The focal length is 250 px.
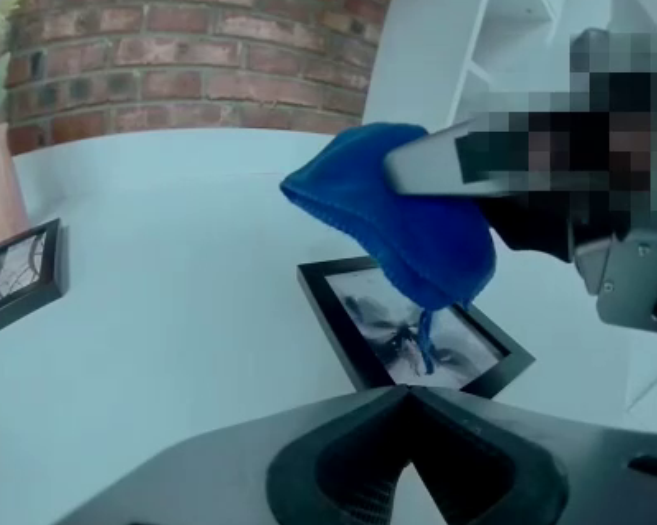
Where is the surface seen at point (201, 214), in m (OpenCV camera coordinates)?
(-0.150, -0.055, 0.292)

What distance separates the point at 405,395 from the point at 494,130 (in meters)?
0.109

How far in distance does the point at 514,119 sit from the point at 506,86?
0.594 metres

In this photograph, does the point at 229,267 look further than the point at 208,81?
No

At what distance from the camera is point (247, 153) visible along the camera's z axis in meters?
0.441

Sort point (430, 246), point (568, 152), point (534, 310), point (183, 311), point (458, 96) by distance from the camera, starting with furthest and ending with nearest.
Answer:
point (458, 96) → point (534, 310) → point (183, 311) → point (430, 246) → point (568, 152)

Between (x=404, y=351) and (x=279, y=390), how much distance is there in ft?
0.240

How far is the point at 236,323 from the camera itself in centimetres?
16.1

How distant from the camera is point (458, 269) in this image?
120mm

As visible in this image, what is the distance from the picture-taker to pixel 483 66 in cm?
43.7

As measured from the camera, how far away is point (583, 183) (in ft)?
0.180

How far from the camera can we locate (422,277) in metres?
0.126

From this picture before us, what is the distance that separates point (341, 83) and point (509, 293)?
562 millimetres

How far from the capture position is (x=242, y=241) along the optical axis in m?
0.248

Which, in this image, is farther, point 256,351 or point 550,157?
point 256,351

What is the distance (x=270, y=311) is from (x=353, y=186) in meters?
0.099

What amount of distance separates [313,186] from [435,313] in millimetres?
120

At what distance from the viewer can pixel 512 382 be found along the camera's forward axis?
12.1cm

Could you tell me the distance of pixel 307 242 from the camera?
0.259 meters

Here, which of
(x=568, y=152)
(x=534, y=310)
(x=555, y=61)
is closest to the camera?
(x=568, y=152)

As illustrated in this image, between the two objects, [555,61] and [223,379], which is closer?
[223,379]

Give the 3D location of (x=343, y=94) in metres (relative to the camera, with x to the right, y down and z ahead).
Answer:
(0.016, -0.391, 0.526)

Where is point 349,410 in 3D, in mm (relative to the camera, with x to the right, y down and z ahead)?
(5, 53, 82)
